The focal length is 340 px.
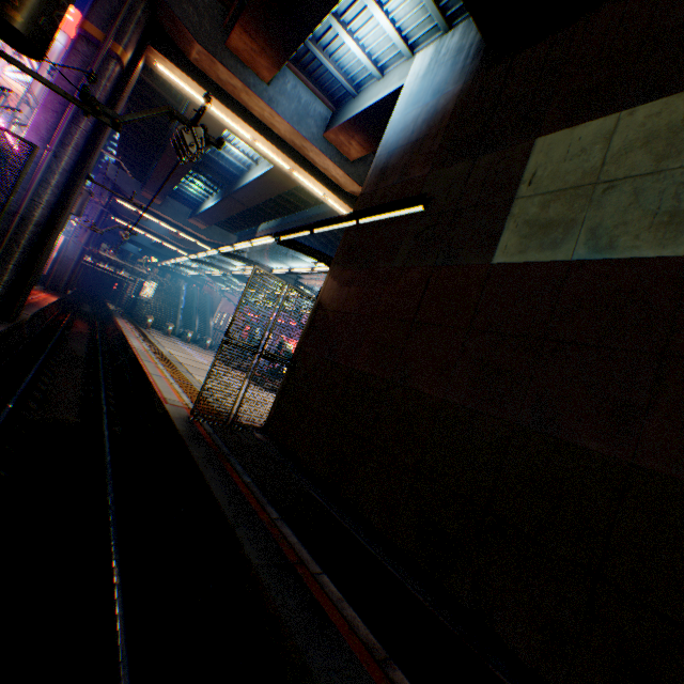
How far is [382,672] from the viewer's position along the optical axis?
11.7 ft

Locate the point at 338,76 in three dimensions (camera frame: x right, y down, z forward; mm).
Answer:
(-168, -11928, 15359)

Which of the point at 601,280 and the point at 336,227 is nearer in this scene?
the point at 601,280

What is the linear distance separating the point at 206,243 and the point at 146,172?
11179 mm

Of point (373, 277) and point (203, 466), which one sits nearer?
point (203, 466)

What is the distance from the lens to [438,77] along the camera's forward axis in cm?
1128

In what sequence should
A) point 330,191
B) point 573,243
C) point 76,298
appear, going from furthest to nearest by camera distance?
point 76,298 → point 330,191 → point 573,243

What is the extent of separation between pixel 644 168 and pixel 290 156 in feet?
53.8

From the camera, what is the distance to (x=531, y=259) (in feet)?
21.4

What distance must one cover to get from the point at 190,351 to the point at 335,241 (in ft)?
57.2

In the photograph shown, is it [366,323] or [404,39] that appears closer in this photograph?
[366,323]

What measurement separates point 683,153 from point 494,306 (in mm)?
3484

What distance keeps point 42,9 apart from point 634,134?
31.5ft

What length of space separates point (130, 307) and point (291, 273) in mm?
37209

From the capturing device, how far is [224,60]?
47.6 ft

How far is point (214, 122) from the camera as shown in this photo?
20.3m

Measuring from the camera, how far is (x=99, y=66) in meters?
12.5

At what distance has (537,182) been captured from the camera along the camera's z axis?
7043mm

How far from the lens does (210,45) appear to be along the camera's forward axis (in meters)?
14.1

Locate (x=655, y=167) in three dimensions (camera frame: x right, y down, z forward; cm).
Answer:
(504, -281, 550)

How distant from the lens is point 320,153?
1780 centimetres

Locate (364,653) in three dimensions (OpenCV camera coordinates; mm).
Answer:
(251, 3402, 3734)

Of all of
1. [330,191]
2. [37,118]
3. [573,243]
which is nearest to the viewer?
[573,243]
